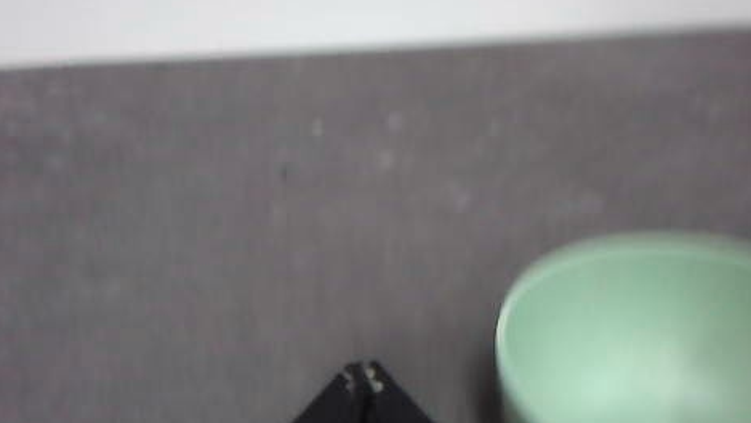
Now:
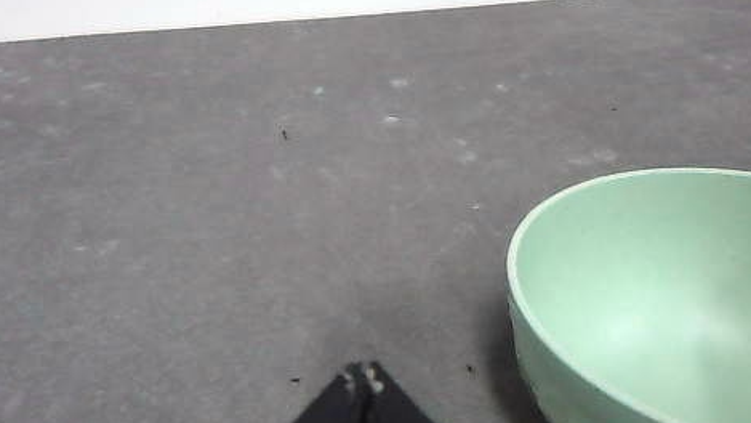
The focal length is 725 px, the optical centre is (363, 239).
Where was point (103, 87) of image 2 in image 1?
[107, 118]
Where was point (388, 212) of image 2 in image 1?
[383, 257]
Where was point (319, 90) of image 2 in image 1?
[318, 127]
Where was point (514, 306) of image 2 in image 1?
[501, 370]
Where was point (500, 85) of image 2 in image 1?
[493, 127]
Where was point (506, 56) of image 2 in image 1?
[500, 97]
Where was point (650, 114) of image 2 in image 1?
[637, 162]
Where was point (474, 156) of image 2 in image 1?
[466, 201]
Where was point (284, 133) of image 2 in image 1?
[283, 172]
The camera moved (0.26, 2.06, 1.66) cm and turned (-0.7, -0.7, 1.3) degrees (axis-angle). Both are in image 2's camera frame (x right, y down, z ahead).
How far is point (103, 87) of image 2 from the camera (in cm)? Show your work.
Match in image 1: (107, 118)
Lens distortion: small
Without the rotation = (107, 118) rotated by (0.7, 0.7, -1.3) degrees = (114, 115)
Disparity in y = 115 - 87 = 28 px
Pixels from centre = 115 - 239 = -124 px
Depth = (focal length · move down - pixels from centre · move ahead) / disparity = (725 · 2.06 - (-124) · 1.66) / 28 = (1493.5 - (-205.84)) / 28 = 1699.34 / 28 = 60.7 cm
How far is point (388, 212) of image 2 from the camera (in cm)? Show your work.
Match in image 1: (383, 257)
Lens distortion: small
Without the rotation = (383, 257) rotated by (0.7, 0.7, -1.3) degrees = (392, 248)
Disparity in y = 248 - 212 = 36 px
Pixels from centre = 248 - 239 = 9 px
Depth = (focal length · move down - pixels from centre · move ahead) / disparity = (725 · 2.06 - 9 · 1.66) / 36 = (1493.5 - 14.94) / 36 = 1478.56 / 36 = 41.1 cm
